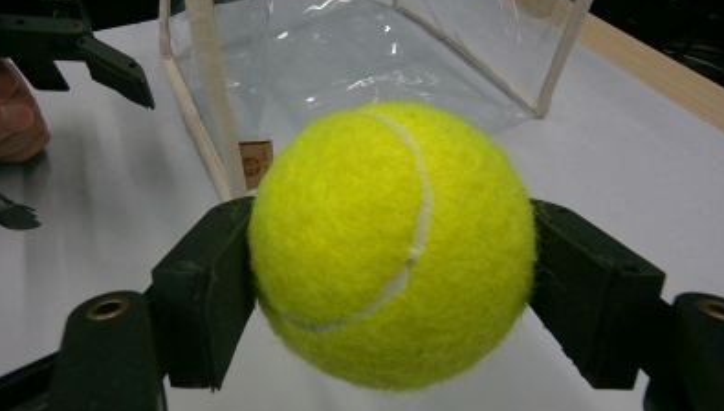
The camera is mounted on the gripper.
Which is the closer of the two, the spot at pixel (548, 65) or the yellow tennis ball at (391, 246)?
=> yellow tennis ball at (391, 246)
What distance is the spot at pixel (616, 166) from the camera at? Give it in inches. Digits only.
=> 11.3
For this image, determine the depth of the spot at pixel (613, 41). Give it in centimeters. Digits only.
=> 42.9
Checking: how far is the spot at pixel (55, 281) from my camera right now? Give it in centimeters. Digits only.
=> 21.9
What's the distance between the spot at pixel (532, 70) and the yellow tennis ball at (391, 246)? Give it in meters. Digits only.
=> 0.295
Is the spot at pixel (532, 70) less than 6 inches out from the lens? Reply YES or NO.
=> NO
